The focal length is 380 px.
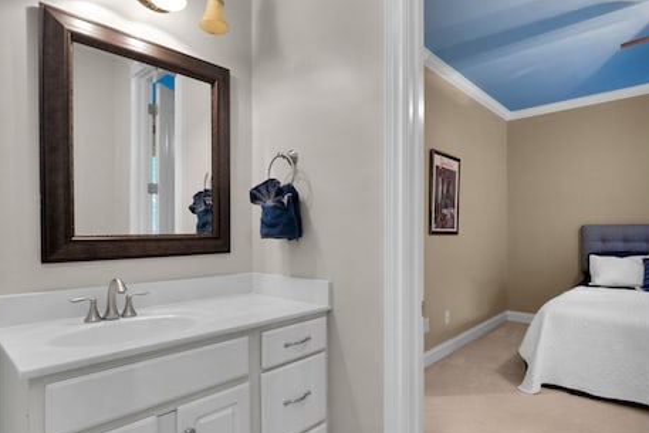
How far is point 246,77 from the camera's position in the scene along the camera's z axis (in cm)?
211

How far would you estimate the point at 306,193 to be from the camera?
1.78 meters

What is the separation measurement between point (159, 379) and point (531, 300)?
475 cm

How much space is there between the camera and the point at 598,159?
4332 mm

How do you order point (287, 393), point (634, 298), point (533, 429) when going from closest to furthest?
point (287, 393)
point (533, 429)
point (634, 298)

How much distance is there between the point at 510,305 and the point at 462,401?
2.67 m

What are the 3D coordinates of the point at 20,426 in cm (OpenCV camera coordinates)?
(-76, 54, 100)

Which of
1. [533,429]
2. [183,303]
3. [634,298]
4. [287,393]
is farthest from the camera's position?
[634,298]

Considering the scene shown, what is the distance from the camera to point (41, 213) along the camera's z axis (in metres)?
1.48

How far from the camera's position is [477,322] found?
4157 mm

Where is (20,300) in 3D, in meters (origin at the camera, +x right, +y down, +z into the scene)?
(-1.05, 0.30, 1.40)

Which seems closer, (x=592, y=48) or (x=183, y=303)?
(x=183, y=303)

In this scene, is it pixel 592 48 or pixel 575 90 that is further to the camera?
pixel 575 90

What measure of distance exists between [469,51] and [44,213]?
3.29 m

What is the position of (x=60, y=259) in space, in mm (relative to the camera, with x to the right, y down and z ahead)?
(-979, 164, 1499)

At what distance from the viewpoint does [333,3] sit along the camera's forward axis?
1.70 metres

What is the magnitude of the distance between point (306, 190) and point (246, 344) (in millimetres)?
735

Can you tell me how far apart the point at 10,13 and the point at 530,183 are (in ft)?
16.5

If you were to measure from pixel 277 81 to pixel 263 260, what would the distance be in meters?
0.91

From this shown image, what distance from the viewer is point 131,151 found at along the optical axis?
68.5 inches

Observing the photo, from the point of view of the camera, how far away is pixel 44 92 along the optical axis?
1486mm

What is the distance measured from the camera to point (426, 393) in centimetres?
276

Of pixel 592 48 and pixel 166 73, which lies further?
pixel 592 48
